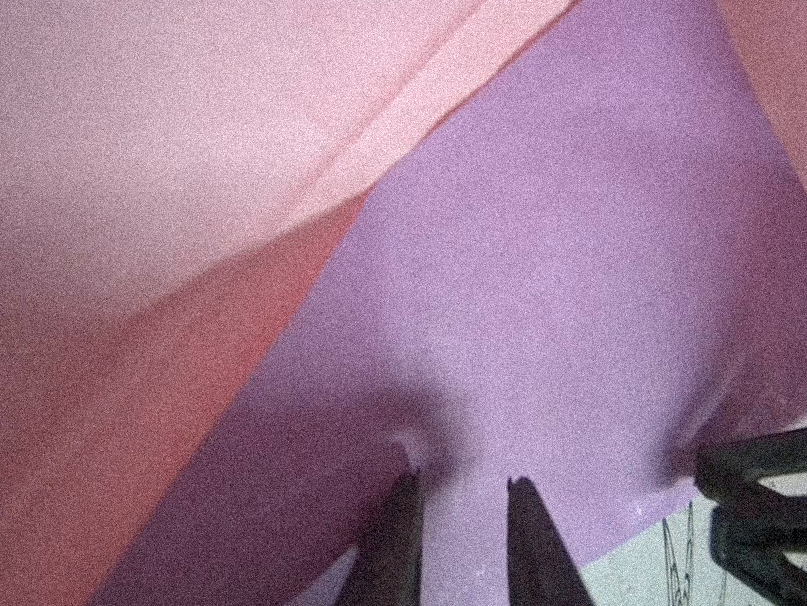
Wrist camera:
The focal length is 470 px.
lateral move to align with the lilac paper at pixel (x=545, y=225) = Right by 2.0 centimeters
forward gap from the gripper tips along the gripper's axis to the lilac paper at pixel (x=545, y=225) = 3.9 centimeters
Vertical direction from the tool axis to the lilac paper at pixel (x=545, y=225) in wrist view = Up
